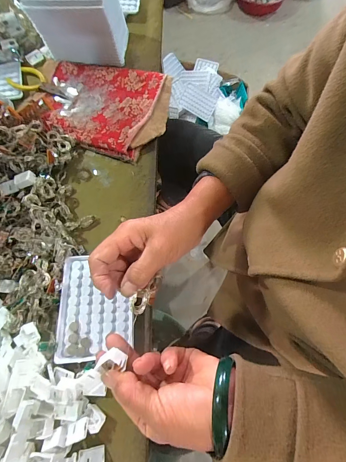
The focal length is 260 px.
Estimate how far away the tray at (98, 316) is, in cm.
33.5
